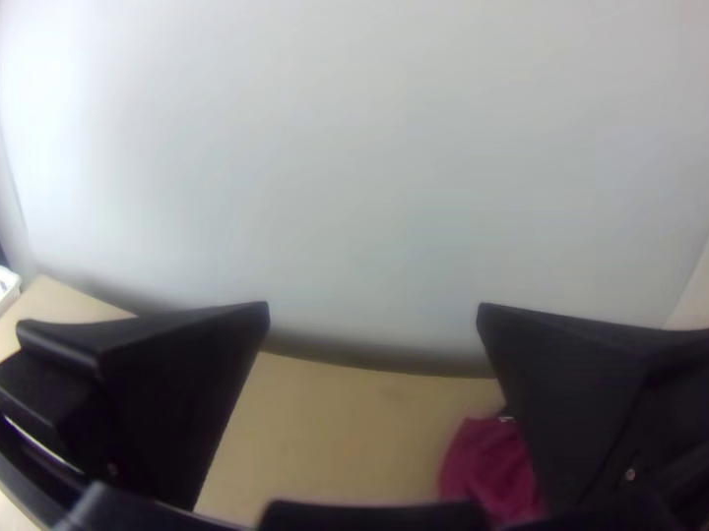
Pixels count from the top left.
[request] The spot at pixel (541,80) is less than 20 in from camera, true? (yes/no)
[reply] Yes
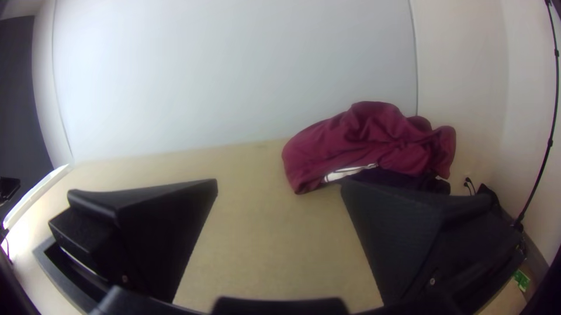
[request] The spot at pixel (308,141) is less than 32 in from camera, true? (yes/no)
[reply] Yes
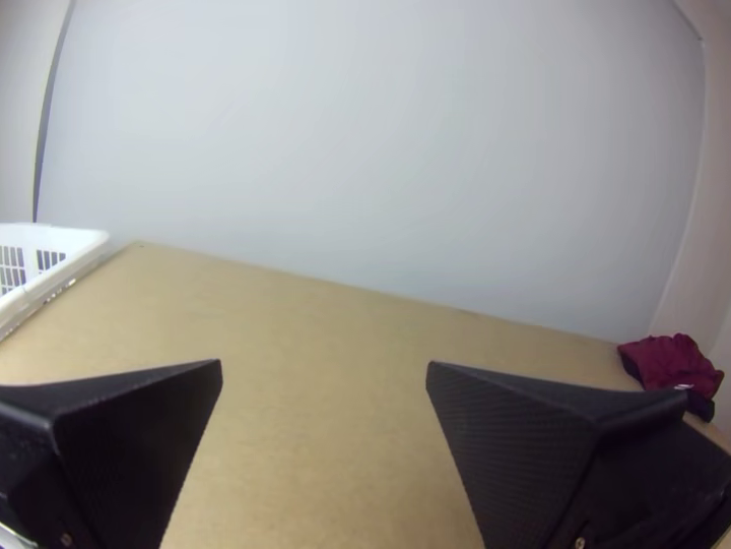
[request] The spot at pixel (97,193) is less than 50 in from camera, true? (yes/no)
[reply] Yes
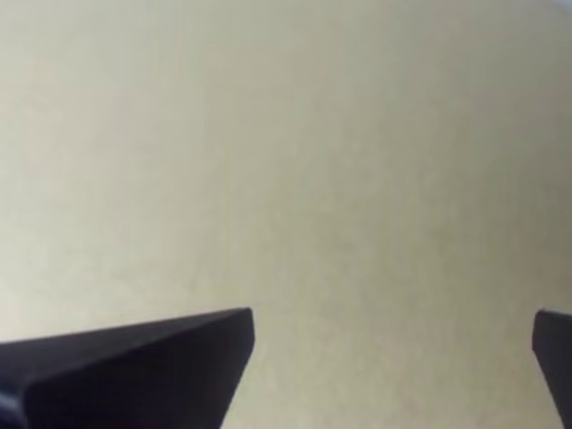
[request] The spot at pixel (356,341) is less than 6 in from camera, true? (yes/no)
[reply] No
